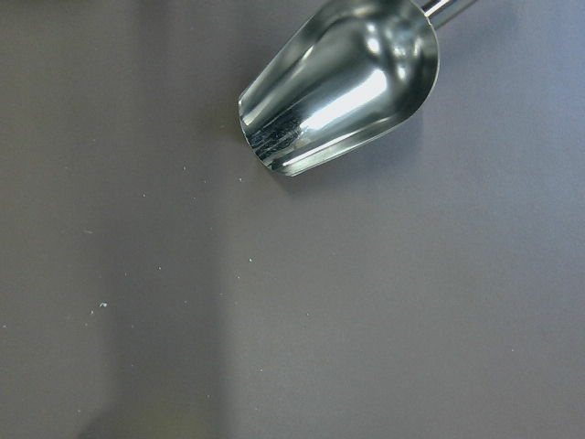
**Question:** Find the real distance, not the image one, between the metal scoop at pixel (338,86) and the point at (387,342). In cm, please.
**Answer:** 20.0 cm

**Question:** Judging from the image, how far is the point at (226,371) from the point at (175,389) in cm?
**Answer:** 4.2 cm

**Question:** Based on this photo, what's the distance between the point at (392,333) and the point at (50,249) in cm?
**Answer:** 27.5 cm

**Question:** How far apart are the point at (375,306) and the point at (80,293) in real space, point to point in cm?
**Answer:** 23.1 cm

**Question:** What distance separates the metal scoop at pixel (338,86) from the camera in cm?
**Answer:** 30.4 cm

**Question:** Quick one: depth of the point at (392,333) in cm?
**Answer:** 33.4 cm

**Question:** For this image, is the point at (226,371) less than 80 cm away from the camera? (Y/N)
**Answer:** Y

